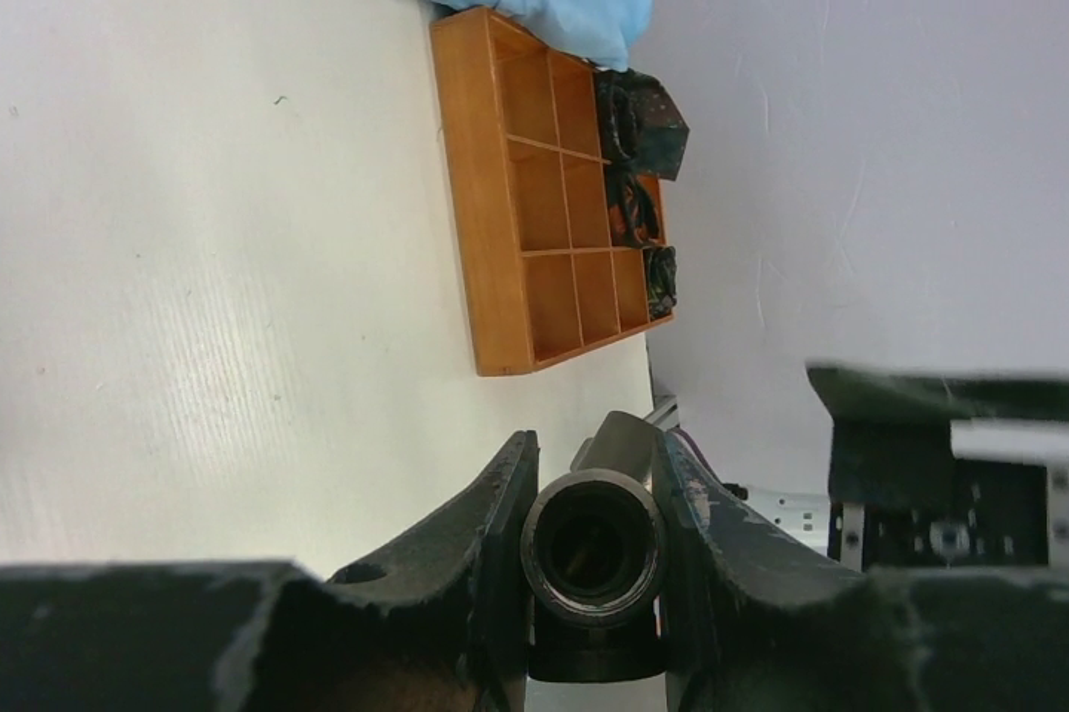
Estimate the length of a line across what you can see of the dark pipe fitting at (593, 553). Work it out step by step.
Physical span ≈ 2.6 cm
Edges: (593, 469), (593, 626)
Span in pixels = 626 − 469 = 157 px
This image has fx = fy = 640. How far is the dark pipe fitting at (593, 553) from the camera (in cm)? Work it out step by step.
Depth = focal length × physical span ÷ span in pixels = 640 × 2.6 ÷ 157 = 10.6 cm
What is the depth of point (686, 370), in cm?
90.5
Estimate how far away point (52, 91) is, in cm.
24.7
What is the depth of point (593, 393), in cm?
67.6
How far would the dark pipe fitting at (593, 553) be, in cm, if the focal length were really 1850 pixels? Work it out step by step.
Depth = focal length × physical span ÷ span in pixels = 1850 × 2.6 ÷ 157 = 30.6 cm
